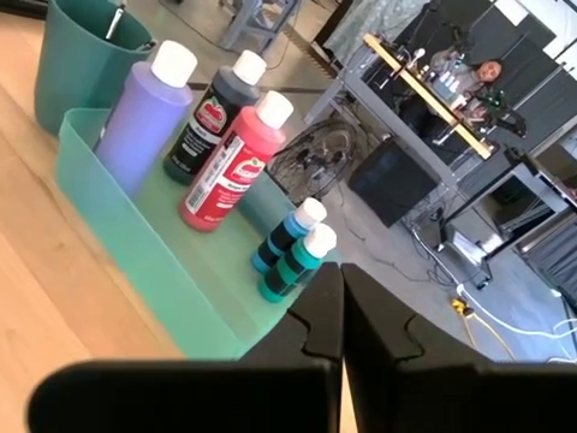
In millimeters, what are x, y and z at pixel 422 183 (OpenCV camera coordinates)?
(944, -233, 2697)

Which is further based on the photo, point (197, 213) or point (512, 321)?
point (512, 321)

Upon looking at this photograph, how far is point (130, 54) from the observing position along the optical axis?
338 millimetres

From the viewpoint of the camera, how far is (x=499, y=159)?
10.549ft

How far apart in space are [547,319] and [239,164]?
4.231 metres

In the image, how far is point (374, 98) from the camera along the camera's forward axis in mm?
2988

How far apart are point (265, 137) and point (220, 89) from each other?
0.077 m

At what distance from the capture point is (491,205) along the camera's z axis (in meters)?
3.905

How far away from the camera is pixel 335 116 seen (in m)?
3.238

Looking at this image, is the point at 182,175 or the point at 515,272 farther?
the point at 515,272

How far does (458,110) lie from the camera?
308.8 centimetres

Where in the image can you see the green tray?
[152,229]

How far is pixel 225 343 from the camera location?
0.947 feet

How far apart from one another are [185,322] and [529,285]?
4.576 m

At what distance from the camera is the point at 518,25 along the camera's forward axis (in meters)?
4.003

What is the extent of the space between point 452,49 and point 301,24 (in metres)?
2.318

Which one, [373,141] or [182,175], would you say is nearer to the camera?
[182,175]

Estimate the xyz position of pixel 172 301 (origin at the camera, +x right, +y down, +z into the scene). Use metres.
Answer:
(-0.090, 0.066, 0.309)
